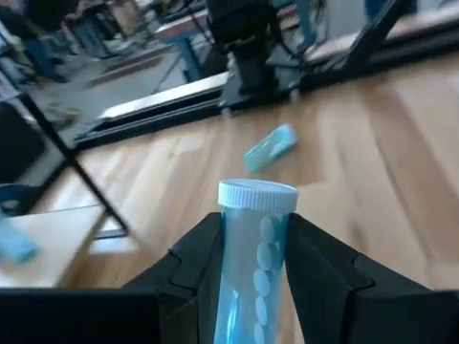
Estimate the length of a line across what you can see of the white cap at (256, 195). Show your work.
Physical span ≈ 2.5 cm
Endpoints: (219, 191), (296, 200)
Apparent span = √((296 - 219)² + (200 - 191)²) = 78 px
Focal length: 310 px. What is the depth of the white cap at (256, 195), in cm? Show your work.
Distance from the camera = focal length · physical span / apparent span = 310 · 2.5 / 78 = 9.9 cm
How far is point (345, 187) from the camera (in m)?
0.29
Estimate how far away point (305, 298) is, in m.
0.08
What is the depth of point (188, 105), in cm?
56.6
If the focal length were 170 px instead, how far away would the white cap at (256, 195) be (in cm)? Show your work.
Distance from the camera = focal length · physical span / apparent span = 170 · 2.5 / 78 = 5.4 cm
